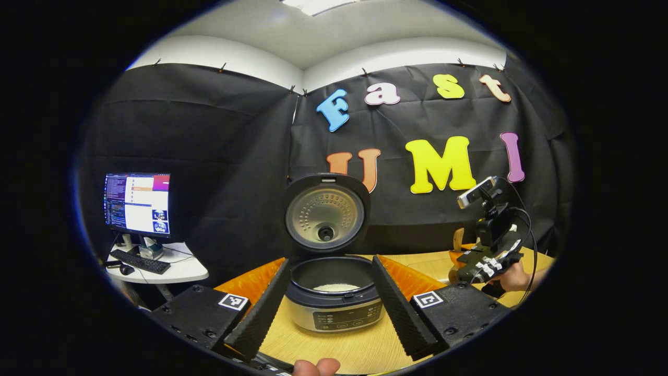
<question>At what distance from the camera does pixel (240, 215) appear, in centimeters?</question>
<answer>81 cm</answer>
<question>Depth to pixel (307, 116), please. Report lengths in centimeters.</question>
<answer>107 cm</answer>
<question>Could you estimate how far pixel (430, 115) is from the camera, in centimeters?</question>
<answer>65 cm</answer>
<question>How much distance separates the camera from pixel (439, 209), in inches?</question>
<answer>25 in</answer>
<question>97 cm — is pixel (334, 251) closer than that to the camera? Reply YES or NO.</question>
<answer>YES</answer>
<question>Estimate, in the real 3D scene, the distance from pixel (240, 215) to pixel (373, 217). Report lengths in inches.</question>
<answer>28 in</answer>
